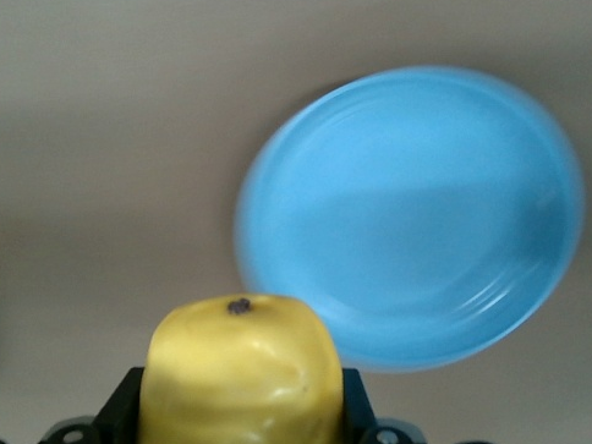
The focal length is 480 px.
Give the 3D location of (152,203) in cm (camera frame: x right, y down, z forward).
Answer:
(-9.9, -1.3, 32.1)

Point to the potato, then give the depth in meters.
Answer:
(239,401), 0.122 meters

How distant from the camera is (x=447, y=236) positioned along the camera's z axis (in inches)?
12.28

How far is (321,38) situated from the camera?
27.4 centimetres

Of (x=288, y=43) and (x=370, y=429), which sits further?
(x=288, y=43)

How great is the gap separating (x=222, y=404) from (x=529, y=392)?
1.049 ft

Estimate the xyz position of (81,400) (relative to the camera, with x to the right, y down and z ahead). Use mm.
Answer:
(-182, 152, 394)

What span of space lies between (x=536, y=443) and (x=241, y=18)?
384 millimetres

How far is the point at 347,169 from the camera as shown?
29.7 cm

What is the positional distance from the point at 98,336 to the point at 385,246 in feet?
0.765

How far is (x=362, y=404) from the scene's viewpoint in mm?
132

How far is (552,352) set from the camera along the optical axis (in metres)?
0.348

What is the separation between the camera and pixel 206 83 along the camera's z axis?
288 mm

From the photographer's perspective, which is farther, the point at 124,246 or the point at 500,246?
the point at 124,246

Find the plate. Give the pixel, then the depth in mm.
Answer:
[412, 218], 308 mm

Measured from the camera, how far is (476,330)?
0.324m

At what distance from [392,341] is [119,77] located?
0.826 ft

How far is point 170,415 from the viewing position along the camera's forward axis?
127 mm
